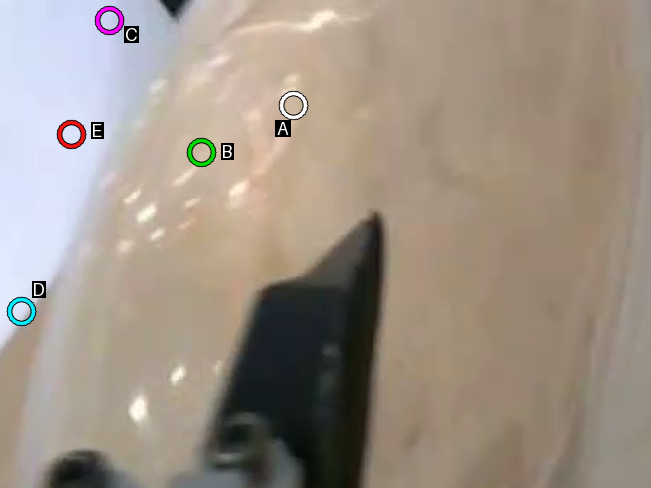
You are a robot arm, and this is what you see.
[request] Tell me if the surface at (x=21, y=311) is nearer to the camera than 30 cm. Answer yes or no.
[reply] No
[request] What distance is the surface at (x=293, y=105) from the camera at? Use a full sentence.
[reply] From where the picture was taken, the surface at (x=293, y=105) is about 20.5 cm away.
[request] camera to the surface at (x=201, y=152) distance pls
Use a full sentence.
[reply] The surface at (x=201, y=152) sits 21.4 cm from the camera.
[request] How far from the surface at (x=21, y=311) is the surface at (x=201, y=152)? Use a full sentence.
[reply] Between the surface at (x=201, y=152) and the surface at (x=21, y=311), the distance is 45.5 cm.
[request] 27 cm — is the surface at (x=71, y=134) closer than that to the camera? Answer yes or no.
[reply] No
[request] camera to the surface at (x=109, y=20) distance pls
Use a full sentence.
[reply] From where the picture was taken, the surface at (x=109, y=20) is about 59.0 cm away.
